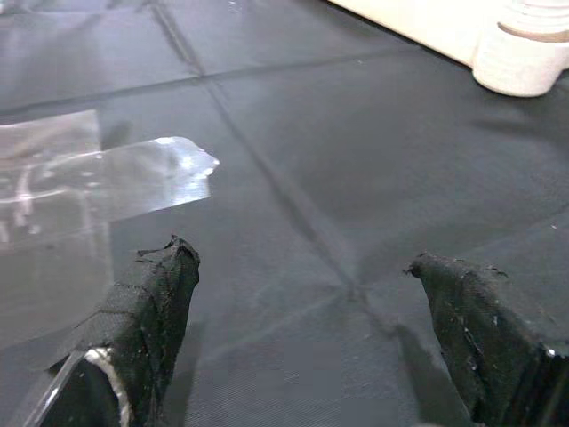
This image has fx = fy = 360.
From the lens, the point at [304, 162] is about 21.6 cm away.
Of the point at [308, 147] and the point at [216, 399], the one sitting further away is the point at [308, 147].
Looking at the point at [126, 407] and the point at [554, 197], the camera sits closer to the point at [126, 407].
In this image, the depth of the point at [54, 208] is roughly 18.6 cm.
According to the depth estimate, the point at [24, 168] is 20.9 cm from the camera.
